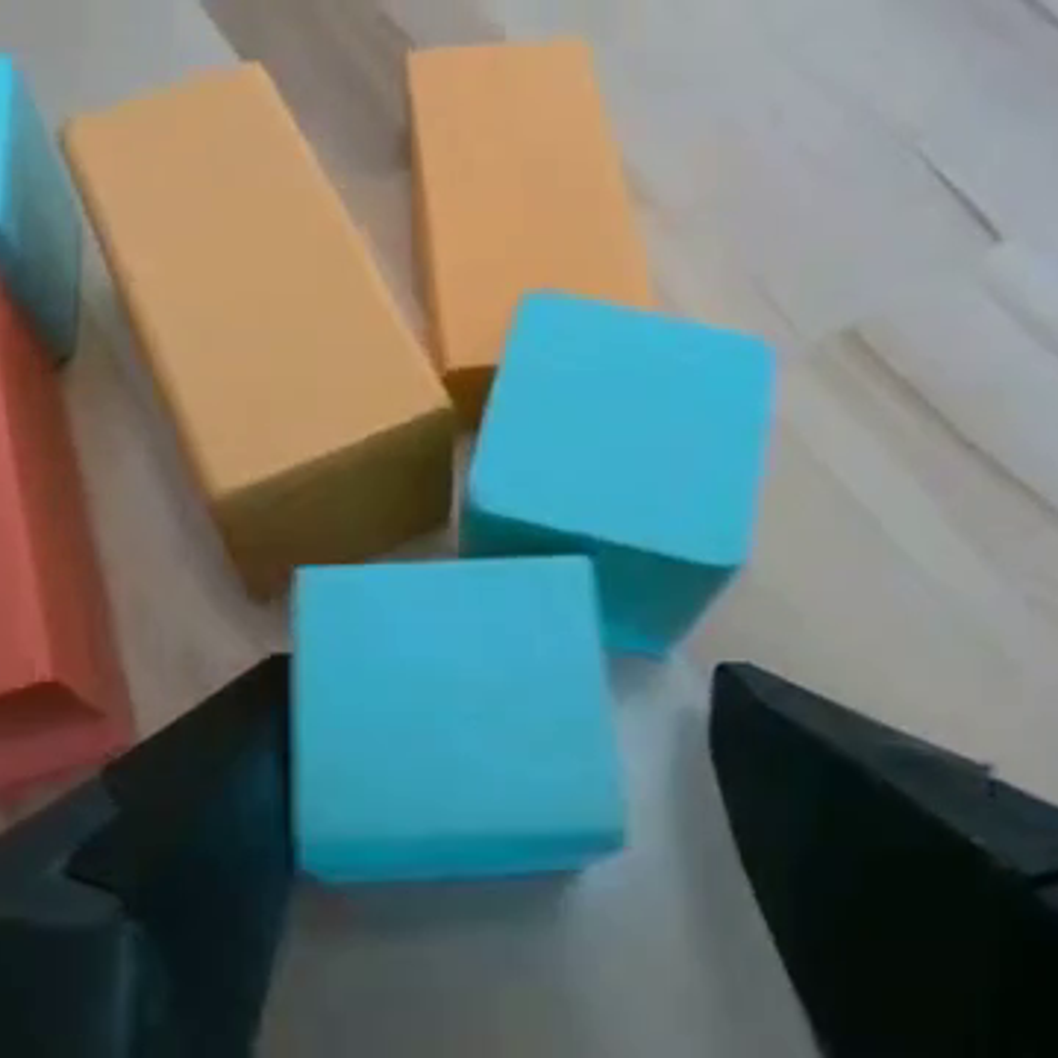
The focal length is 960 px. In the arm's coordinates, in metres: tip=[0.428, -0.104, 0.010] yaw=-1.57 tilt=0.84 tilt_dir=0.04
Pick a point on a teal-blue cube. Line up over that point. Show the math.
Teal-blue cube: at (451, 715)
Going straight down, the gripper lands at: (519, 698)
Offset right in the picture ≈ -0.007 m
Offset up in the picture ≈ -0.009 m
Picture right, in the arm's axes = (cos(yaw), sin(yaw)) = (cos(-1.57), sin(-1.57)) = (0.001, -1.000)
Picture up, in the arm's axes = (-sin(yaw), cos(yaw)) = (1.000, 0.001)
Move = offset right × picture right + offset up × picture up = -0.007 × (0.001, -1.000) + (-0.009) × (1.000, 0.001) = (-0.009, 0.007) m
New position = tip + move = (0.428, -0.104) + (-0.009, 0.007) = (0.419, -0.097) m
Distance to move = √((-0.009)² + 0.007²) = 0.011 m
Lined up already (within 0.02 m)? 0.011 < 0.02, so yes
